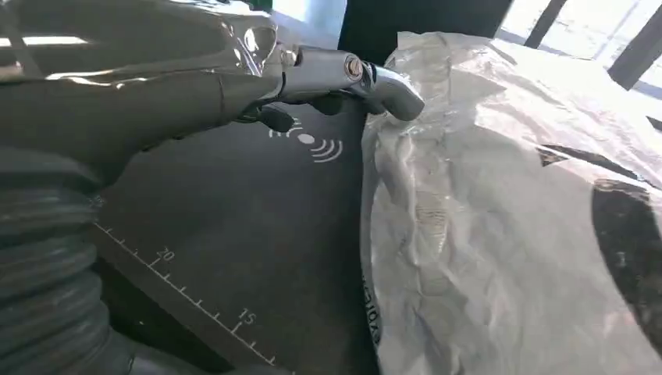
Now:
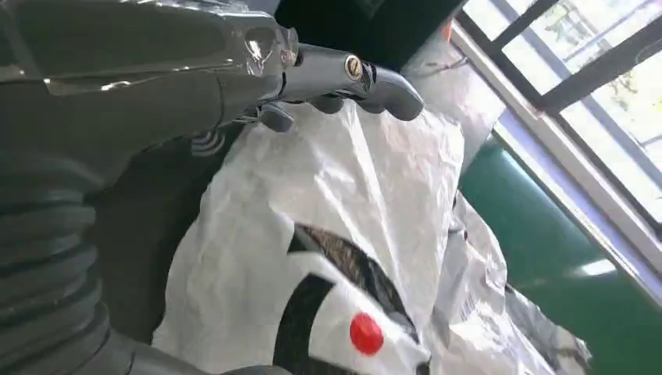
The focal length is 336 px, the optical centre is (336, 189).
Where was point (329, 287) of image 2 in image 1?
[640, 192]
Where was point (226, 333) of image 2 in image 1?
[516, 302]
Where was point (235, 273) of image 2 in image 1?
[479, 216]
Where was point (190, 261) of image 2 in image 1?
[401, 225]
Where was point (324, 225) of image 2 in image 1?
[555, 136]
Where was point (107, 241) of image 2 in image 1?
[261, 262]
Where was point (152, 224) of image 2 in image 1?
[305, 236]
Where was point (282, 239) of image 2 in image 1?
[524, 155]
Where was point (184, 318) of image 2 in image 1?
[428, 307]
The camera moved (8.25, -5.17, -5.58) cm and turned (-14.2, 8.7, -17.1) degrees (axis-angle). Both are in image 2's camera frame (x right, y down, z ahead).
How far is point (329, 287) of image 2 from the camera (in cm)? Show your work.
In image 1: (640, 192)
Lens distortion: small
Corrected for the turn = (640, 192) rotated by (14.2, -8.7, 17.1) degrees = (557, 186)
Shift in x = 557 - 329 = 228 px
Pixels from centre = 557 - 336 = 221 px
Depth = (focal length * move right - pixels from centre * move ahead) / shift = (336 * 8.25 - 221 * (-5.58)) / 228 = (2772 - (-1233.18)) / 228 = 4005.18 / 228 = 17.6 cm
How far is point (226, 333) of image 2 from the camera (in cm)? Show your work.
In image 1: (516, 302)
Lens distortion: small
Corrected for the turn = (516, 302) rotated by (14.2, -8.7, 17.1) degrees = (423, 247)
Shift in x = 423 - 226 = 197 px
Pixels from centre = 423 - 336 = 87 px
Depth = (focal length * move right - pixels from centre * move ahead) / shift = (336 * 8.25 - 87 * (-5.58)) / 197 = (2772 - (-485.46)) / 197 = 3257.46 / 197 = 16.5 cm
